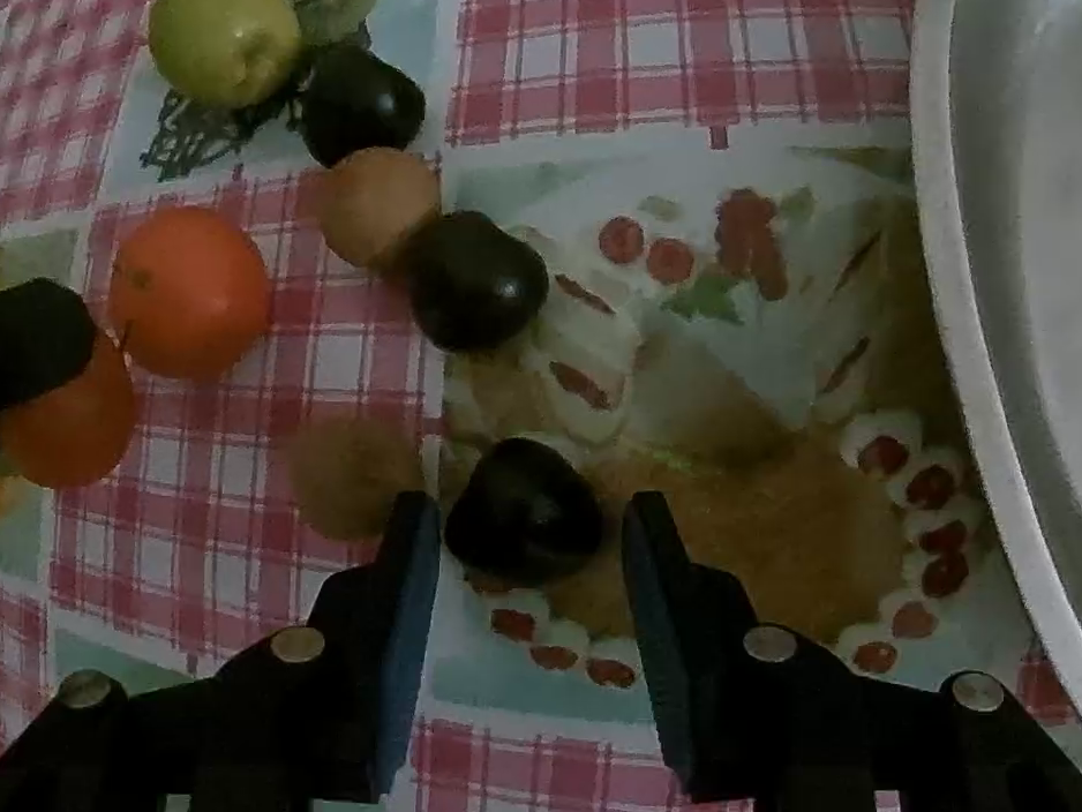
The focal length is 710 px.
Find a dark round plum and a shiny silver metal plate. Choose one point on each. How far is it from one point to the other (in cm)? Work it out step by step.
Dark round plum: at (523, 508), depth: about 12.0 cm
Shiny silver metal plate: at (987, 24), depth: about 10.6 cm
Gap in the image plane: about 12.7 cm
Depth gap = 12.0 - 10.6 = 1.4 cm
Total distance = sqrt(gap in the image plane^2 + depth gap^2) = sqrt(12.7^2 + 1.4^2) = 12.8 cm
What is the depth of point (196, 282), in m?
0.135
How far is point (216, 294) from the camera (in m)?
0.137
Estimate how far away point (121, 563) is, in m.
0.159
